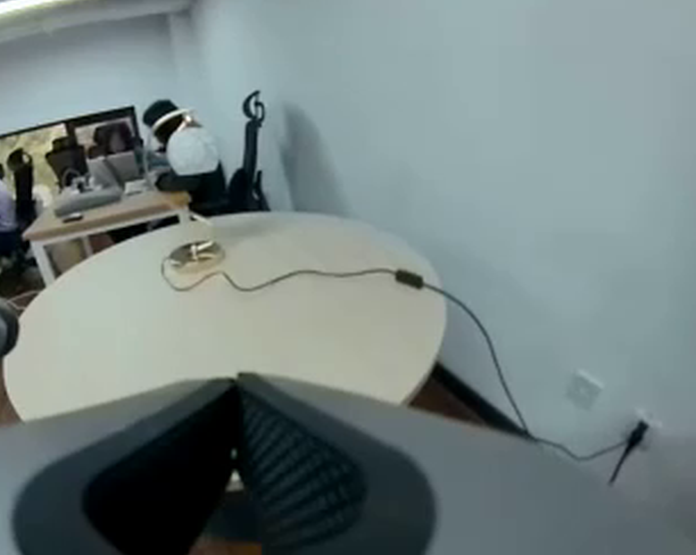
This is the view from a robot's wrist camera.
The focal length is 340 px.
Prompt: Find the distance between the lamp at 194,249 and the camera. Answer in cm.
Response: 80.7 cm

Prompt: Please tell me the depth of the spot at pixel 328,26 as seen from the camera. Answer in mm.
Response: 1271 mm

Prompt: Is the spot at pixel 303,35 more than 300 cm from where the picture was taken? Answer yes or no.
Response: No

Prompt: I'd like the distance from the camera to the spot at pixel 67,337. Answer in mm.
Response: 511 mm

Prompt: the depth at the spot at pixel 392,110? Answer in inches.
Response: 47.3 in

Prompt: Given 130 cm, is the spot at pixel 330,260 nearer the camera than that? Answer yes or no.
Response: Yes

